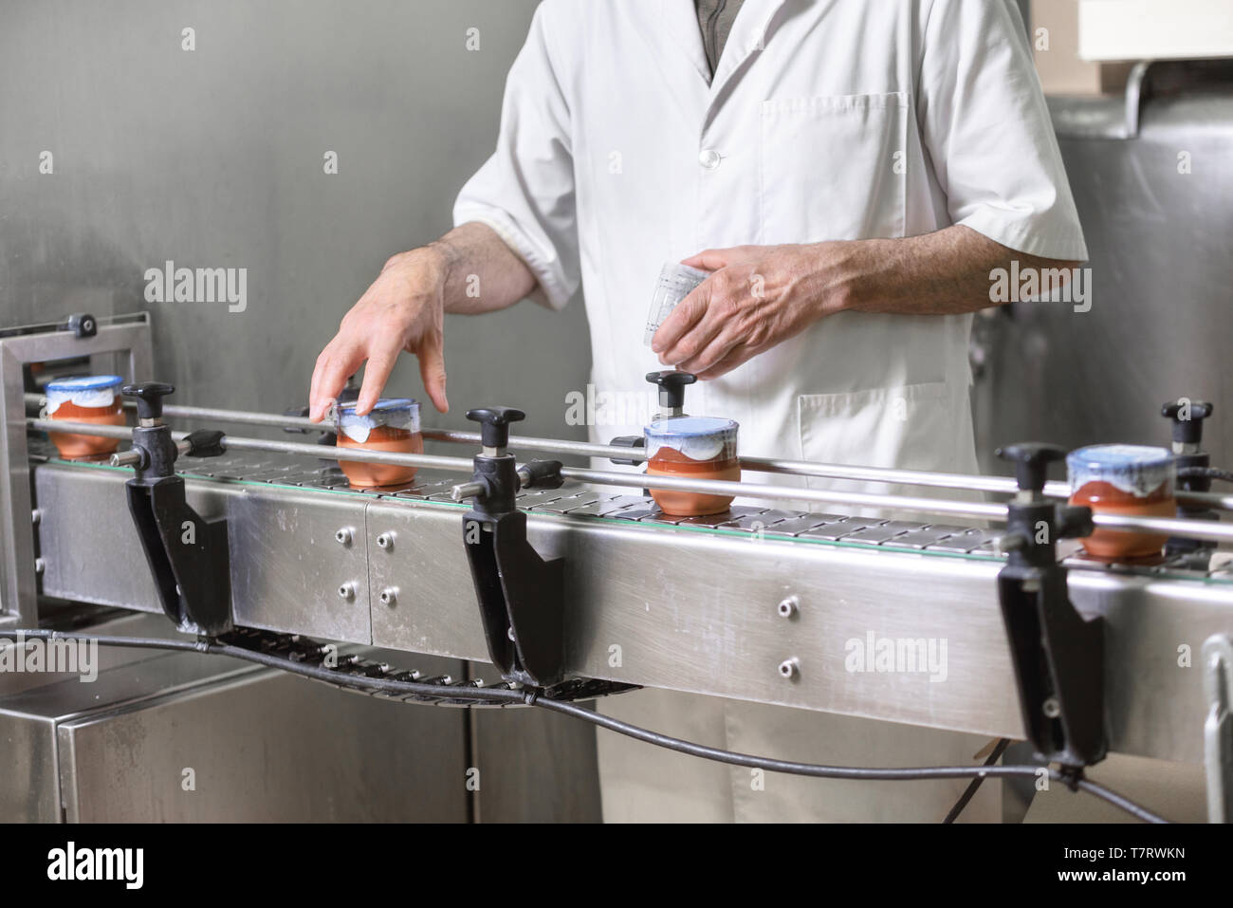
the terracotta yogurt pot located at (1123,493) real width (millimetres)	72
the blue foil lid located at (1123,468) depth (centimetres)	141
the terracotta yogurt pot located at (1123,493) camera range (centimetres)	141
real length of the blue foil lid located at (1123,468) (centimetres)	8
